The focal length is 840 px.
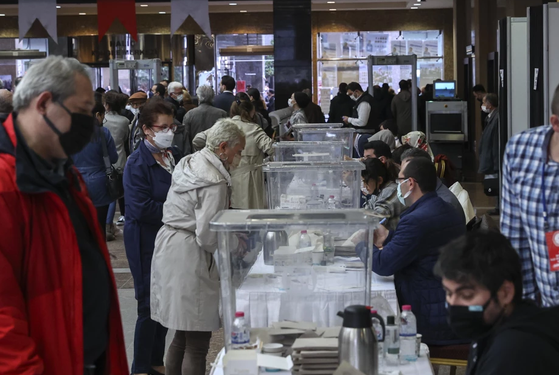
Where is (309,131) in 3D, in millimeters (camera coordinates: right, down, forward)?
(316, -596, 8892)

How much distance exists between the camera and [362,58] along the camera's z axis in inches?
862

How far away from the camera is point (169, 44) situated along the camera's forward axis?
2128 cm

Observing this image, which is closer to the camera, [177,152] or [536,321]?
[536,321]

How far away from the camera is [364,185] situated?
598cm

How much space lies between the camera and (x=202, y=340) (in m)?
4.41

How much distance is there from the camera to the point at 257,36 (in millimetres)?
21918

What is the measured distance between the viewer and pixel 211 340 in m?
5.99

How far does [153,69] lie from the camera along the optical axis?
1460cm

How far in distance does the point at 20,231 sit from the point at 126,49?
19412mm

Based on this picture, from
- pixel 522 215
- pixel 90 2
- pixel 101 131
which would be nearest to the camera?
pixel 522 215

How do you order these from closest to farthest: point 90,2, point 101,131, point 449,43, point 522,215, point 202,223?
point 522,215, point 202,223, point 101,131, point 90,2, point 449,43

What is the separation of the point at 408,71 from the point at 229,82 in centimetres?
1114

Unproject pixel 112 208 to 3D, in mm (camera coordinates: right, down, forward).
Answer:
(-1944, 245, 9806)

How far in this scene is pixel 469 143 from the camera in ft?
55.0

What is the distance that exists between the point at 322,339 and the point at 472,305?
71 centimetres

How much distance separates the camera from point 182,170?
170 inches

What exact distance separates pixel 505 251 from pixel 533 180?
0.62 metres

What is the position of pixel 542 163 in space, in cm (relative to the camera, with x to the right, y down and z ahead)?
(92, -8, 292)

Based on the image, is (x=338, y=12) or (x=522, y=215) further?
(x=338, y=12)

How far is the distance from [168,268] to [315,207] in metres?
1.91

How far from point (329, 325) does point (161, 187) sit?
175cm
